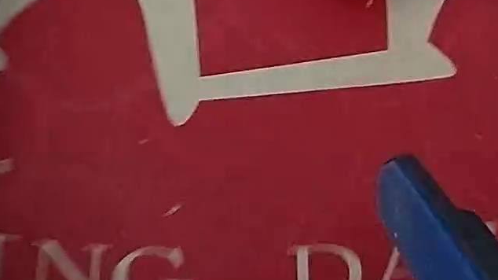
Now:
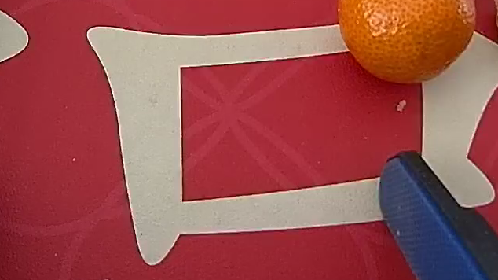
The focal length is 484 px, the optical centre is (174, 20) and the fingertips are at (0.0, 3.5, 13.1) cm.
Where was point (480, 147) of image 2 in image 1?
[439, 34]
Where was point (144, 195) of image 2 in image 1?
[169, 74]
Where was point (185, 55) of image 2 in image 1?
out of view
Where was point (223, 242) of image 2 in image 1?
[234, 105]
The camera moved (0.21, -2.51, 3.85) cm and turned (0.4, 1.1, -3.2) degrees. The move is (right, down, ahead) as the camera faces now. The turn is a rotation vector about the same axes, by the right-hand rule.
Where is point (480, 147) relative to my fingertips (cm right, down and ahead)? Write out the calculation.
In image 1: (439, 34)
Lens distortion: too large to triangulate
Depth by eye ≈ 11.4 cm
Right of the camera ≈ 8.7 cm
Down from the camera ≈ 3.6 cm
Offset = (right, down, depth) − fingertips = (8.7, 3.6, 11.4) − (0.0, 3.5, 13.1) = (8.7, 0.1, -1.7) cm
Between the fingers? no
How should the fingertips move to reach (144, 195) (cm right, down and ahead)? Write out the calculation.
In image 1: (169, 74)
Lens distortion: small
Corrected for the turn = (169, 74) rotated by (-0.4, -1.1, 3.2) degrees = (157, 77)
Disparity in y = 77 − 195 = -118 px
Pixels from centre = 77 − 20 = 57 px
Depth = (focal length × move down − pixels from centre × move ahead) / disparity = (484 × (-2.51) − 57 × 3.85) / (-118) = (-1214.84 − 219.45) / (-118) = -1434.29 / (-118) = 12.2 cm
Right of the camera ≈ -0.8 cm
Down from the camera ≈ 4.6 cm
Offset = (right, down, depth) − fingertips = (-0.8, 4.6, 12.2) − (0.0, 3.5, 13.1) = (-0.8, 1.1, -0.9) cm
Between the fingers? yes
